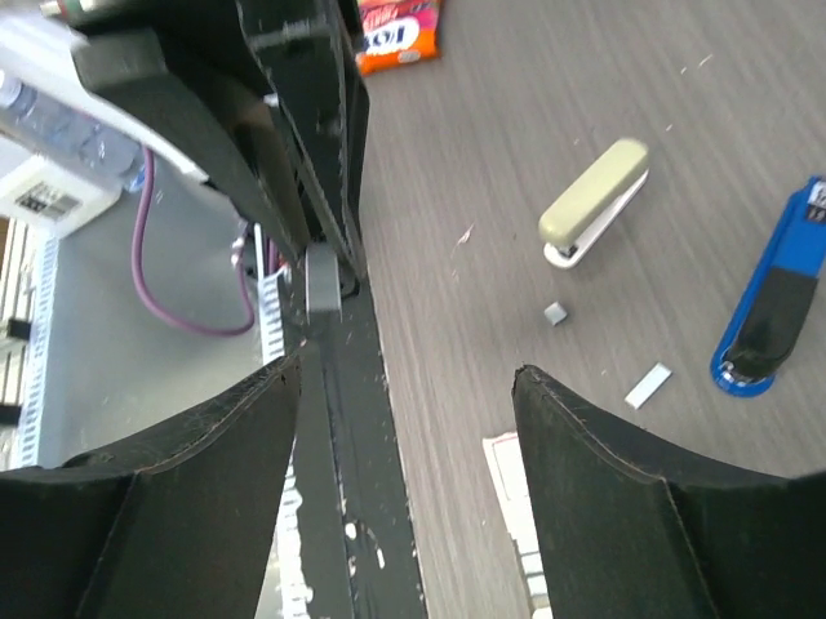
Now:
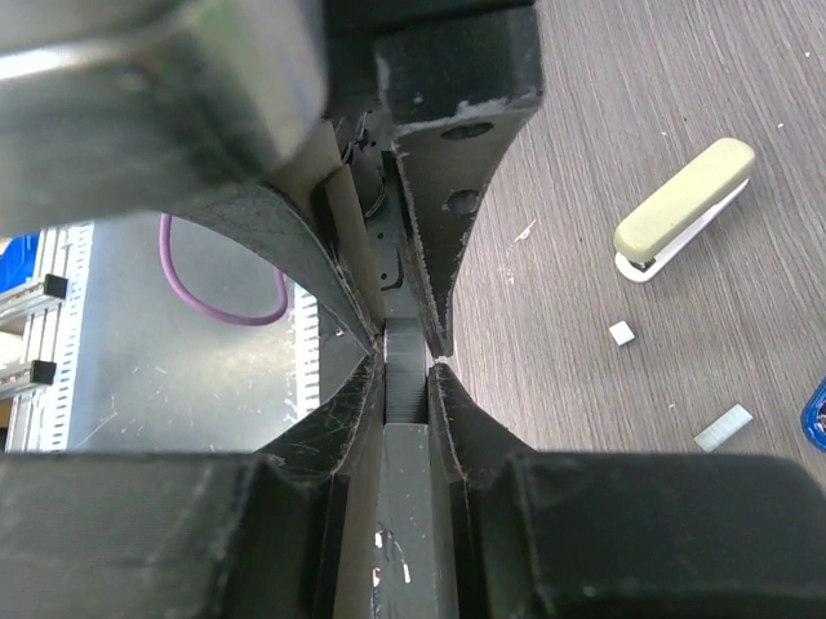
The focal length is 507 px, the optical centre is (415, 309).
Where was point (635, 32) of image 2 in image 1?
[545, 59]
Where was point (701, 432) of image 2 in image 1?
[630, 392]
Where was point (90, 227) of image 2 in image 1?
[54, 270]
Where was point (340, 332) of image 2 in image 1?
[303, 341]
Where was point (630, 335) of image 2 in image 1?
[562, 315]
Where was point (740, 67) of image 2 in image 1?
[632, 83]
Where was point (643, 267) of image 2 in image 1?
[568, 254]
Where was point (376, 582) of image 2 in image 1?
[352, 571]
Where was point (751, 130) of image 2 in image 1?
[646, 134]
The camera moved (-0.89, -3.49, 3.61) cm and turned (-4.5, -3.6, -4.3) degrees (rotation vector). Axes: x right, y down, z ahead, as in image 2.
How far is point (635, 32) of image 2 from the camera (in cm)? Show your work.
Same point in image 1: (545, 59)
Lens distortion: small
Corrected for the turn = (545, 59) rotated by (4.5, 3.6, 4.3) degrees = (607, 14)
Disparity in x = 607 − 635 = -28 px
Pixels from centre = 607 − 415 = 192 px
Depth = (focal length × move right − pixels from centre × move ahead) / disparity = (507 × (-0.89) − 192 × 3.61) / (-28) = (-451.23 − 693.12) / (-28) = -1144.35 / (-28) = 40.9 cm
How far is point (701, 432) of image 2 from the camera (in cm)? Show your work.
Same point in image 1: (630, 392)
Lens distortion: small
Corrected for the turn = (630, 392) rotated by (4.5, 3.6, 4.3) degrees = (660, 371)
Disparity in y = 371 − 432 = -61 px
Pixels from centre = 371 − 309 = 62 px
Depth = (focal length × move down − pixels from centre × move ahead) / disparity = (507 × (-3.49) − 62 × 3.61) / (-61) = (-1769.43 − 223.82) / (-61) = -1993.25 / (-61) = 32.7 cm
